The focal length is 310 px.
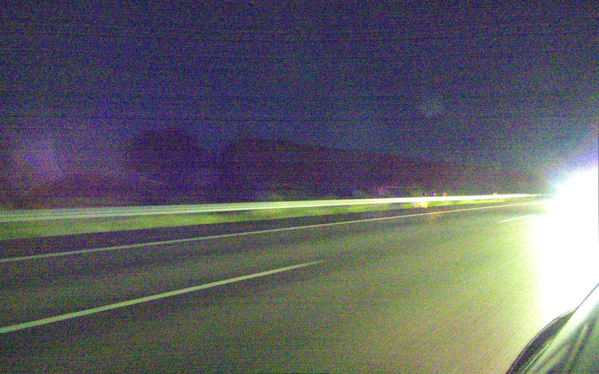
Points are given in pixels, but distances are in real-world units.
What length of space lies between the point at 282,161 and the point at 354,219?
33.1 feet

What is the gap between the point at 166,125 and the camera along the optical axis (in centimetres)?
4473

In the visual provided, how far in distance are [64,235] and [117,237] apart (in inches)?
70.1

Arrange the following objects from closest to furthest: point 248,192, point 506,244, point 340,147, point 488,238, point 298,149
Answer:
point 506,244, point 488,238, point 248,192, point 298,149, point 340,147

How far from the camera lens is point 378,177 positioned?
1171 inches

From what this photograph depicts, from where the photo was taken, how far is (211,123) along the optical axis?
20101mm

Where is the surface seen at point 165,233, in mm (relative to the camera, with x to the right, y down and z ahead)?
(-3957, 1474, 9420)

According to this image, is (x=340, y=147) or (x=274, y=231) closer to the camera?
(x=274, y=231)

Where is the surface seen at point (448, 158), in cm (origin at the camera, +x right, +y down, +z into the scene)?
(1960, -306, 3974)

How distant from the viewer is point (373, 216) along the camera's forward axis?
1536 cm

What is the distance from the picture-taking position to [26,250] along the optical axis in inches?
271

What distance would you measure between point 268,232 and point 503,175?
5565 cm

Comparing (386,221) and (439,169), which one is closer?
(386,221)

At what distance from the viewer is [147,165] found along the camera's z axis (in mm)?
39242

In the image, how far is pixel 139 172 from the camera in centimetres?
3981

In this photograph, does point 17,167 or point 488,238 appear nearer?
point 488,238

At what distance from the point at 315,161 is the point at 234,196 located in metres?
8.20

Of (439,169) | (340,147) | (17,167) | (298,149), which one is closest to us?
(298,149)

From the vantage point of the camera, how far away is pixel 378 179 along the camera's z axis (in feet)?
97.6

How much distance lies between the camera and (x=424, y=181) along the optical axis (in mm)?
35261

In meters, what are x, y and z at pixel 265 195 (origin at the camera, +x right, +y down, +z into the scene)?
(-1.94, 0.74, 19.60)

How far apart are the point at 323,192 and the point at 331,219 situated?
9.90m

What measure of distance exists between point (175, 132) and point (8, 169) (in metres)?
19.8
